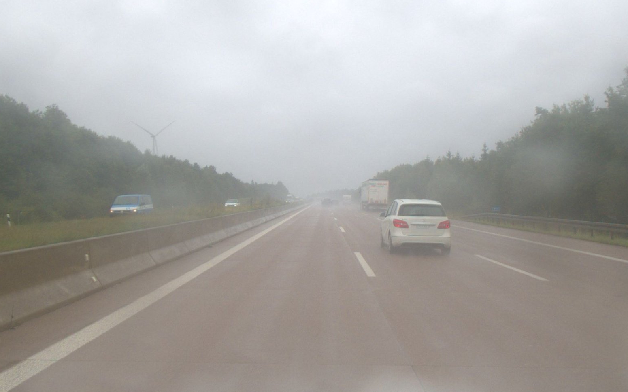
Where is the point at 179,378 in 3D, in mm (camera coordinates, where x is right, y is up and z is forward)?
(-1146, -1489, 5635)

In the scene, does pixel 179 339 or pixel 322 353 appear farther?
pixel 179 339

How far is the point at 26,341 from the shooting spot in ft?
23.0

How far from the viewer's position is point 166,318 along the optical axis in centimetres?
821

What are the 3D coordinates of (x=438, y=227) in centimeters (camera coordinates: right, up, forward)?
(324, -78, 1695)

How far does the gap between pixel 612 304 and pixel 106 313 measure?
748 centimetres

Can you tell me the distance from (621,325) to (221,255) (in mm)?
11217

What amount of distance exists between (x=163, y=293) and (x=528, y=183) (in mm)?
41218

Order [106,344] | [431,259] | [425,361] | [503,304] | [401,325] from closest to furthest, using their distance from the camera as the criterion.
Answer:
1. [425,361]
2. [106,344]
3. [401,325]
4. [503,304]
5. [431,259]

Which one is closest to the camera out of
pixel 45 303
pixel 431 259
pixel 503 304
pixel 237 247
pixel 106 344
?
pixel 106 344

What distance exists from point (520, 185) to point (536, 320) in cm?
4105

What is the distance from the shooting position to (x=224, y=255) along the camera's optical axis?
17525 millimetres

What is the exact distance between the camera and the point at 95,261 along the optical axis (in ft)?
34.9

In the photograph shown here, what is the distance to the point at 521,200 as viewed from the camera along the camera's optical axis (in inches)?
1876

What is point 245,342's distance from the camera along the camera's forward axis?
701 centimetres

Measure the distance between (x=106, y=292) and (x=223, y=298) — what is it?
1.85m

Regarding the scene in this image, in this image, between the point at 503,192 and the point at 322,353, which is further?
the point at 503,192

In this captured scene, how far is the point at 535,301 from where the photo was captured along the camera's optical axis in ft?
31.8

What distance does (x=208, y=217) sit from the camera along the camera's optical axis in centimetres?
2256

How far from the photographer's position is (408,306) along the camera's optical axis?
9.32 m

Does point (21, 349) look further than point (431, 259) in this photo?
No

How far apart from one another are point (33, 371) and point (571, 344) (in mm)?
5370

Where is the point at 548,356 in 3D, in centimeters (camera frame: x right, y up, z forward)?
(230, -150, 633)
